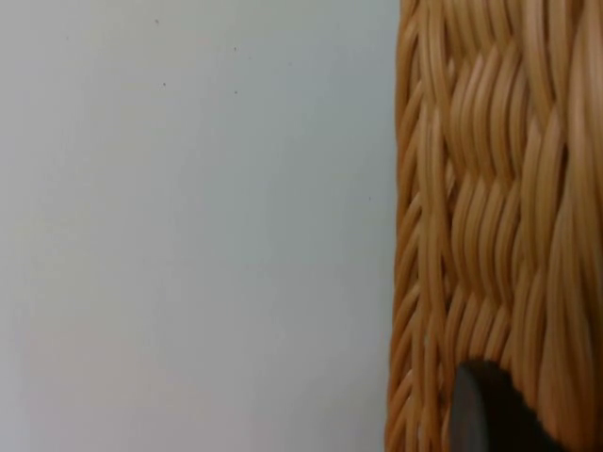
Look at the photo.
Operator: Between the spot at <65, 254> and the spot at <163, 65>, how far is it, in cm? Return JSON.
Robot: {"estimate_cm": 7.7}
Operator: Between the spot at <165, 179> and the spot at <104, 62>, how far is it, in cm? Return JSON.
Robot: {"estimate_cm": 4.6}
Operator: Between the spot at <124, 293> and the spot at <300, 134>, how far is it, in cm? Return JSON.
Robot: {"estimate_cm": 9.5}
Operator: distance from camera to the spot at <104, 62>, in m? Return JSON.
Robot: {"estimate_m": 0.205}
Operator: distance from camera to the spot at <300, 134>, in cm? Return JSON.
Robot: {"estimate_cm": 24.3}
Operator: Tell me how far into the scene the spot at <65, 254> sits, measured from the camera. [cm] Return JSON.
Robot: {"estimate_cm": 20.4}
